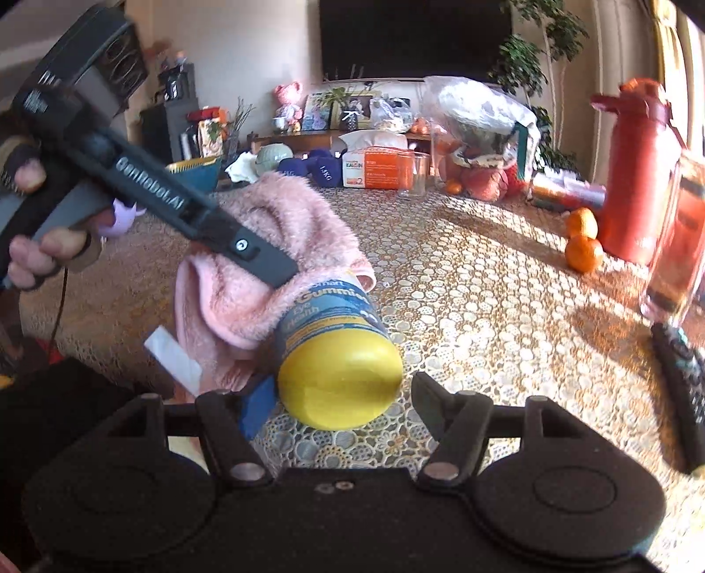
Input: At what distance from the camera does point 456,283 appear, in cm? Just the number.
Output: 30.2
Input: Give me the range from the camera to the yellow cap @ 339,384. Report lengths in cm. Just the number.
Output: 11.7
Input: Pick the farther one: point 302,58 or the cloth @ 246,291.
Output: point 302,58
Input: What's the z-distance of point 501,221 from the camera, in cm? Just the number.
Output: 44.9
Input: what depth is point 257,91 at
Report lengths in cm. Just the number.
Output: 209.5
